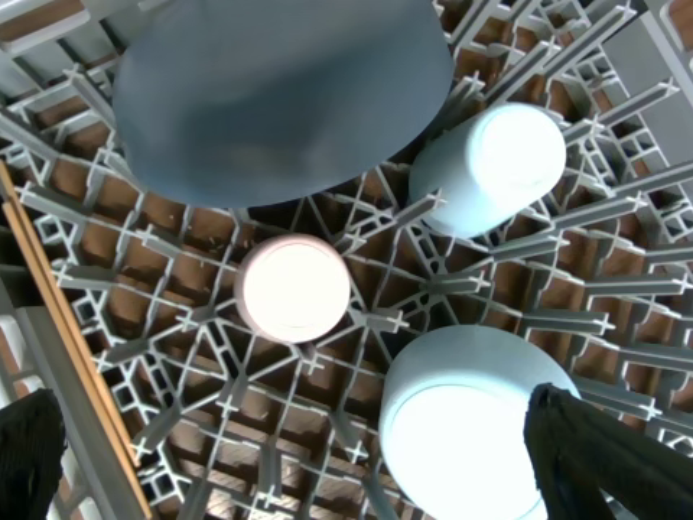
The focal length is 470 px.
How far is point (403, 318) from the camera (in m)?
0.341
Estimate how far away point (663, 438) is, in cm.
33.5
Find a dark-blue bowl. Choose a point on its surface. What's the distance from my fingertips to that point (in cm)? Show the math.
Where the fingertips would meet: at (283, 430), depth ≈ 9.5 cm
Dark-blue bowl: at (276, 100), depth ≈ 21.1 cm
Ahead = object depth - fingertip depth = 21.1 - 9.5 = 11.6 cm
Right of the fingertips ≈ -0.3 cm
Down from the fingertips ≈ -10.6 cm
Straight-line distance = √(ahead² + right² + down²) = √(11.6² + (-0.3)² + (-10.6)²) = 15.7 cm
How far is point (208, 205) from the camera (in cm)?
23.0
